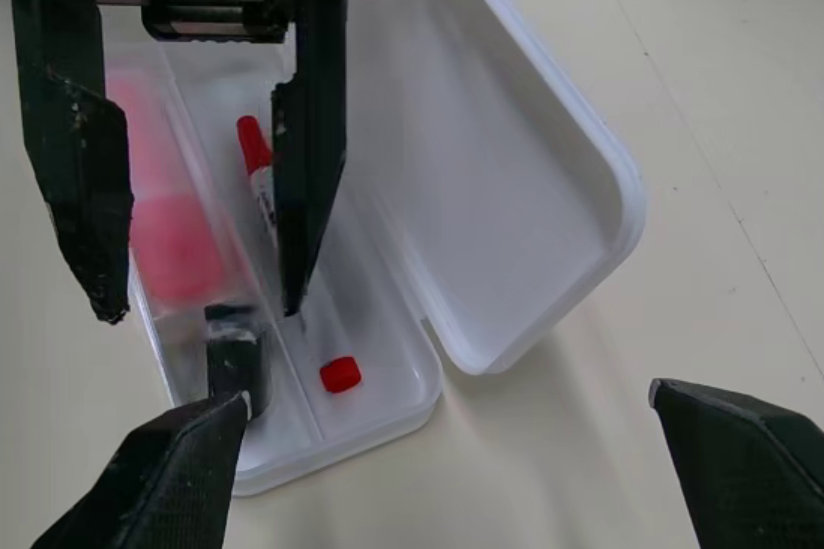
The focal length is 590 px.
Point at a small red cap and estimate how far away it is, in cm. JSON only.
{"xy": [341, 377], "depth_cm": 20.3}
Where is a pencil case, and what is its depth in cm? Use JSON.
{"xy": [374, 282], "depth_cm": 22.6}
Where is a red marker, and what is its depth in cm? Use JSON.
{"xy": [255, 164], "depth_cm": 24.1}
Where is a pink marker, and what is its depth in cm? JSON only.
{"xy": [171, 231], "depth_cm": 21.1}
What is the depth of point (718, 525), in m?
0.084
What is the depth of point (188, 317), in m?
0.200
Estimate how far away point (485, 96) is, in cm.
17.3
